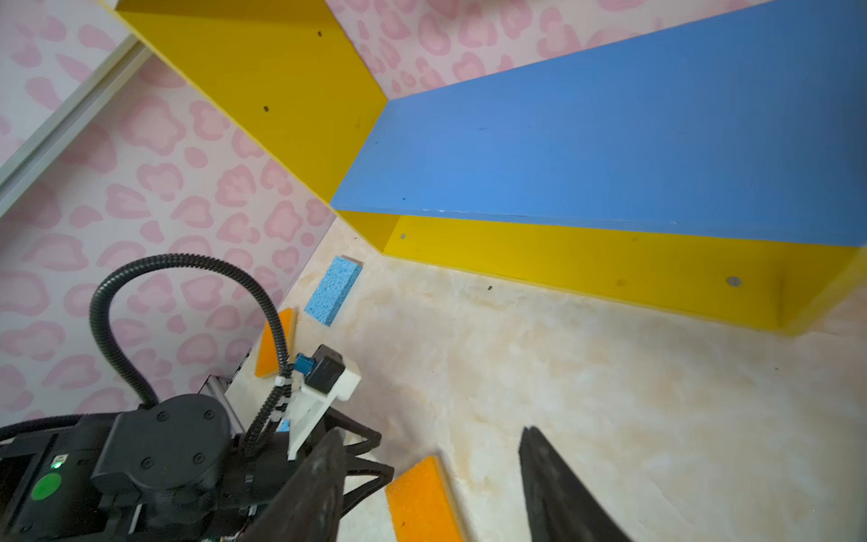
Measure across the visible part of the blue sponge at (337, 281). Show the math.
True size: about 11.6 cm
Opposite edges: (316, 318), (349, 261)
Size in the image = sqrt((349 - 316)^2 + (318 - 261)^2) = 66 px
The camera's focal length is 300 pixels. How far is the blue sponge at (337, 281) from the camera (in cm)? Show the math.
Depth = focal length * true size / size in the image = 300 * 11.6 / 66 = 52.7 cm
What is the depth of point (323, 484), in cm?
7.5
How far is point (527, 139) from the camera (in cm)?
30.4
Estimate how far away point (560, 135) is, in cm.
28.5
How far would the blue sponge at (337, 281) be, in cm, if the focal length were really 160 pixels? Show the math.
Depth = focal length * true size / size in the image = 160 * 11.6 / 66 = 28.1 cm
